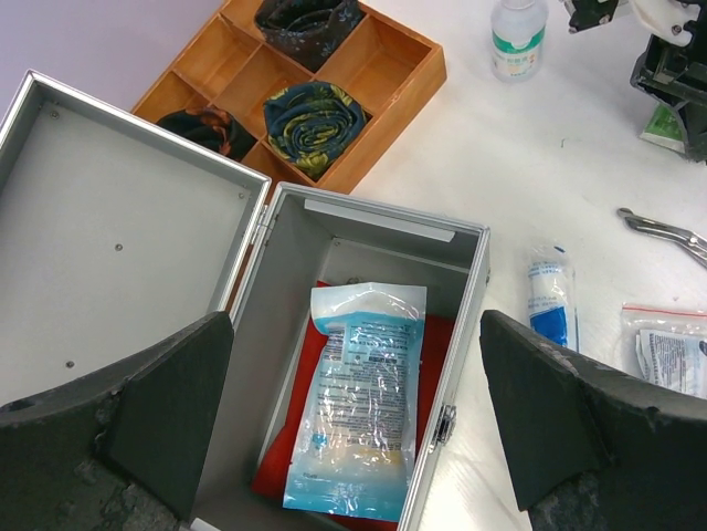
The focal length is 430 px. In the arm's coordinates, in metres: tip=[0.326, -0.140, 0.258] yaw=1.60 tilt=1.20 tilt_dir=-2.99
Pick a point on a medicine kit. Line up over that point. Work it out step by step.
Medicine kit: at (136, 232)
Spot straight below the gripper: (436, 363)
Offset right in the picture: about -0.194 m
Offset up in the picture: about 0.090 m
Picture right, in the arm's axes = (cos(yaw), sin(yaw)) = (cos(1.60), sin(1.60)) = (-0.029, 1.000)
Picture up, in the arm's axes = (-sin(yaw), cos(yaw)) = (-1.000, -0.029)
Move = offset right * picture right + offset up * picture up = -0.194 * (-0.029, 1.000) + 0.090 * (-1.000, -0.029) = (-0.084, -0.197) m
New position = tip + move = (0.326, -0.140) + (-0.084, -0.197) = (0.242, -0.337) m
Distance to move = sqrt((-0.084)^2 + (-0.197)^2) = 0.214 m
Lined up before the move (within 0.02 m)? 0.214 >= 0.02, so no
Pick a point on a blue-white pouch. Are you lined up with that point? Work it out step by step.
Blue-white pouch: at (351, 465)
Spot straight below the gripper: (436, 363)
Offset right in the picture: about -0.062 m
Offset up in the picture: about -0.073 m
Picture right, in the arm's axes = (cos(yaw), sin(yaw)) = (cos(1.60), sin(1.60)) = (-0.029, 1.000)
Picture up, in the arm's axes = (-sin(yaw), cos(yaw)) = (-1.000, -0.029)
Move = offset right * picture right + offset up * picture up = -0.062 * (-0.029, 1.000) + (-0.073) * (-1.000, -0.029) = (0.075, -0.060) m
New position = tip + move = (0.326, -0.140) + (0.075, -0.060) = (0.401, -0.200) m
Distance to move = sqrt(0.075^2 + (-0.060)^2) = 0.096 m
Lined up (within 0.02 m)? 0.096 >= 0.02, so no
